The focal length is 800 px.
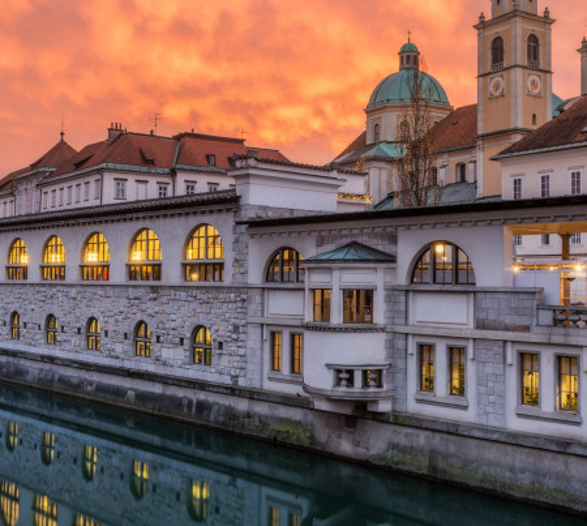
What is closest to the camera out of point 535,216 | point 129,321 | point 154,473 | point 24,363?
point 535,216

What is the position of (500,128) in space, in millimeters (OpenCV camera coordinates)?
(19334, -12563, 73816)

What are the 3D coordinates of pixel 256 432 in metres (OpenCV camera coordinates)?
(-1.40, 6.39, 30.43)

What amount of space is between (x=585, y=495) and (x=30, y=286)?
3430cm

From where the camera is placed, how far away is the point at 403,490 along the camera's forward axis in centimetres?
2414

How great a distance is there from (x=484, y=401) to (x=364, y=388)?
13.1 feet

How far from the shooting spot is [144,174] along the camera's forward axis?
211 ft

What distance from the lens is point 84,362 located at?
40.6 m

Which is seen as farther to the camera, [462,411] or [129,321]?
[129,321]

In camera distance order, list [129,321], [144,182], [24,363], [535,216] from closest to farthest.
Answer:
[535,216]
[129,321]
[24,363]
[144,182]

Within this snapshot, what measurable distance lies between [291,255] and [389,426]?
7.66 m

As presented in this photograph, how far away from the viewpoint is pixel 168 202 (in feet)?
114

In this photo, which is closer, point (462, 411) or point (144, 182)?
point (462, 411)

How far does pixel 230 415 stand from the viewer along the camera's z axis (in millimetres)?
31694

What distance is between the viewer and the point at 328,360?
84.1 feet

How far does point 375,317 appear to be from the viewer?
1018 inches

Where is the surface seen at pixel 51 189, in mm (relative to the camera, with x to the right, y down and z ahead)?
(-21520, -6518, 71283)

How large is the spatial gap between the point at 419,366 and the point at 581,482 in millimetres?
6191

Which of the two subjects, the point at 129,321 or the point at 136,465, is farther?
the point at 129,321

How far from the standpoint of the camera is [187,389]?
111 ft

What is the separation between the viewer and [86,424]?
115 feet

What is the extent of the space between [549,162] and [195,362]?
3134cm

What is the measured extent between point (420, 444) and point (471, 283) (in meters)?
5.24
